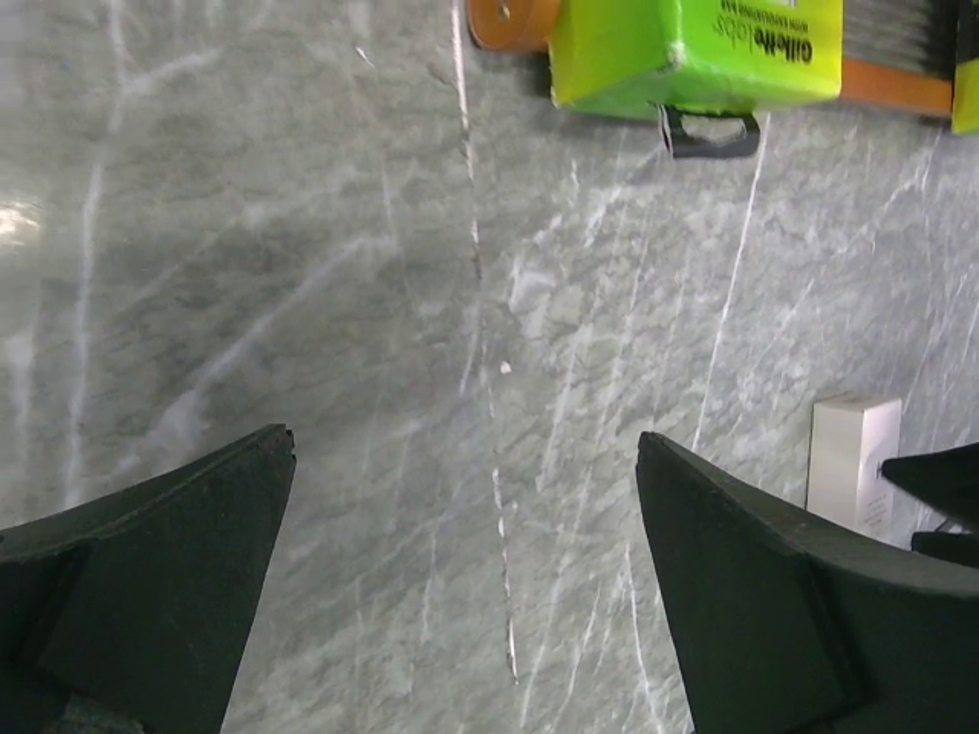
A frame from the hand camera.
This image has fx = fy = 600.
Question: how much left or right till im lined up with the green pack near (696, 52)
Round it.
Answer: right 7 centimetres

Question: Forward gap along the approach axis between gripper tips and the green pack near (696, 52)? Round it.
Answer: 10 centimetres

